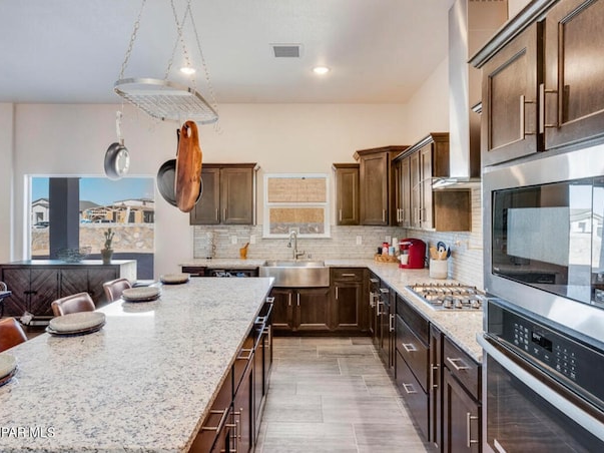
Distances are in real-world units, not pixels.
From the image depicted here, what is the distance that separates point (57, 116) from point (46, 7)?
279 cm

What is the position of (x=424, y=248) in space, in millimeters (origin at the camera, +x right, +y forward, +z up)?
(1369, 4205, -241)

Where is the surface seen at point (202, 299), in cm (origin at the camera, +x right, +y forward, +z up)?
(-62, 234, -45)

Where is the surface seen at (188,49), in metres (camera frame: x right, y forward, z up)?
(-1.05, 3.48, 1.64)

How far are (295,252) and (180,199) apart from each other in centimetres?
308

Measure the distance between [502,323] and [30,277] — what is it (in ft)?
17.2

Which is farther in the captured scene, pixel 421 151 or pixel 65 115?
pixel 65 115

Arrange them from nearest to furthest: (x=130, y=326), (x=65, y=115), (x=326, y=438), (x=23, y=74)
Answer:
(x=130, y=326)
(x=326, y=438)
(x=23, y=74)
(x=65, y=115)

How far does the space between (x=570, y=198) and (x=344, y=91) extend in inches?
157

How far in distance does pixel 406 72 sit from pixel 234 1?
6.78 ft

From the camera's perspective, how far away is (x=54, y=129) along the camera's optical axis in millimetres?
5177

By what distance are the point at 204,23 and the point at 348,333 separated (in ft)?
11.6

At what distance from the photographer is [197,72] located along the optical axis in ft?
13.2

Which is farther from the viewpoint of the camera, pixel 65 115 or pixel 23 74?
pixel 65 115

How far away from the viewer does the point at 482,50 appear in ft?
4.67

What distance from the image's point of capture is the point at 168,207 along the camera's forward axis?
17.0ft

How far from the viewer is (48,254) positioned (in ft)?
17.9

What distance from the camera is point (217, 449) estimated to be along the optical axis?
1248mm

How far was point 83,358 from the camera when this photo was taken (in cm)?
135

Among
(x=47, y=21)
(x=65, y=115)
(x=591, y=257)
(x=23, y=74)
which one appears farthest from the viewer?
(x=65, y=115)

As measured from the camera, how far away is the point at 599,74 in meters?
0.87

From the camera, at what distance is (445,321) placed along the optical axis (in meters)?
2.00

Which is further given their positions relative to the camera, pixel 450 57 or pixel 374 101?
pixel 374 101
